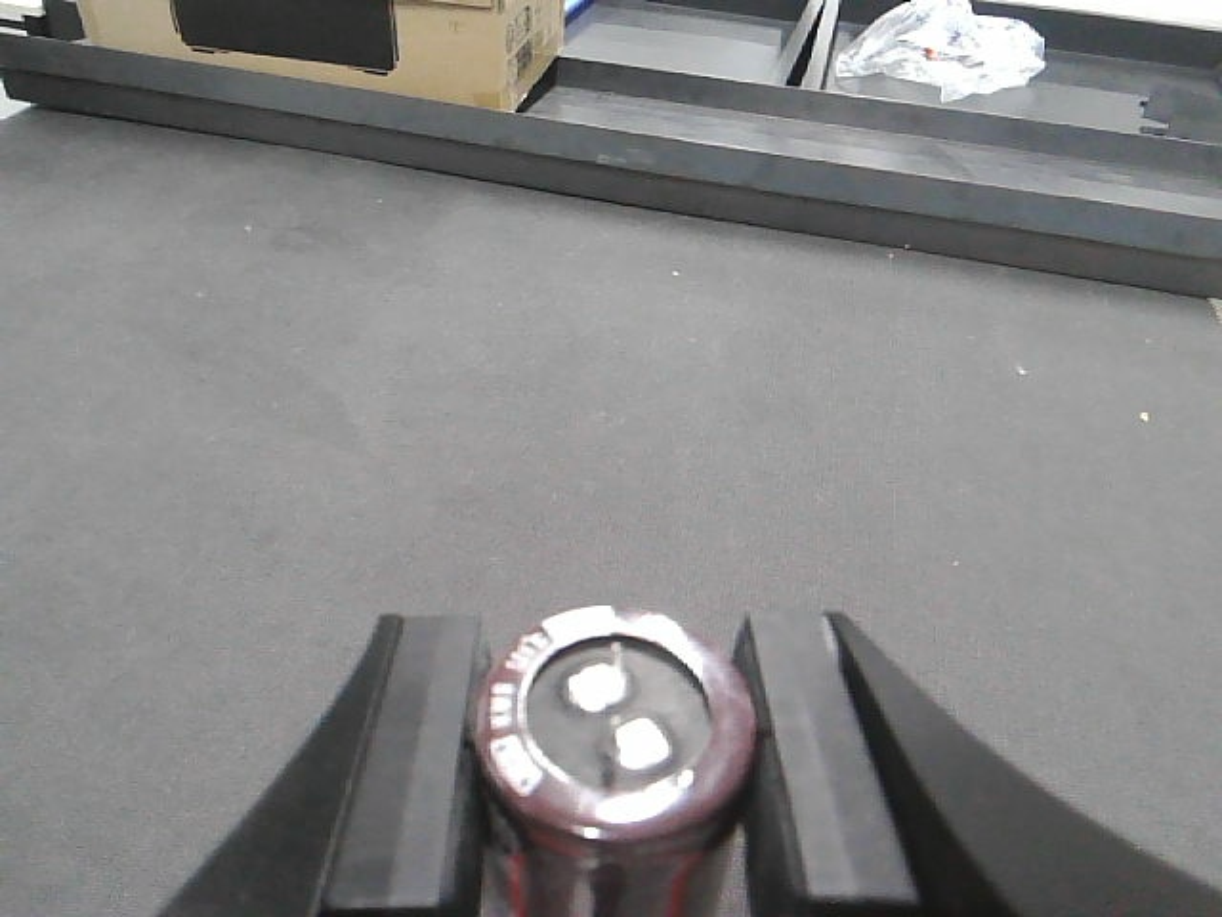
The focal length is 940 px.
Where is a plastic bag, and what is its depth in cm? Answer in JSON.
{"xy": [902, 52], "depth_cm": 146.5}
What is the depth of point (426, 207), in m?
0.936
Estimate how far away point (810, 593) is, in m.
0.593
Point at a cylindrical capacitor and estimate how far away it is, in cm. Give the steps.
Location: (613, 725)
Edges: (482, 761), (751, 761)
Size in pixels = 751 - 482 = 269 px
True size: about 2.7 cm
Distance from the camera = focal length * true size / size in pixels = 940 * 2.7 / 269 = 9.4 cm
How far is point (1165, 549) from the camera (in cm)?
64.6
